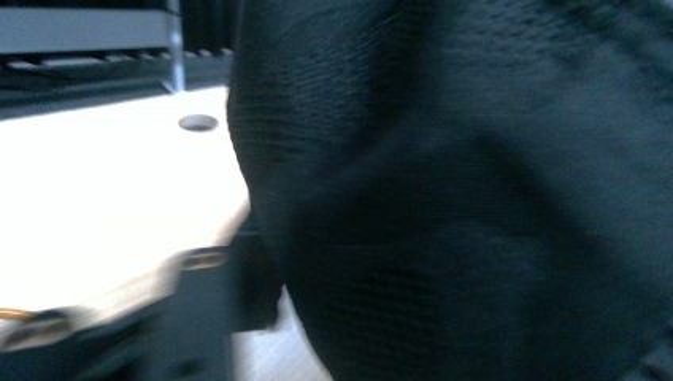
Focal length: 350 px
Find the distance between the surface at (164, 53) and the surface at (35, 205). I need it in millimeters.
2076 mm
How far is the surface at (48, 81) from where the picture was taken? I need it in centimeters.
161.3 cm
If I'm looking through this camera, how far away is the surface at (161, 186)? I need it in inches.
13.1 in
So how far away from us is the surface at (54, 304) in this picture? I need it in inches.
8.9 in
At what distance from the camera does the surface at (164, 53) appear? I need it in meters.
2.027 m
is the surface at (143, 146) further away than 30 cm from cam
Yes
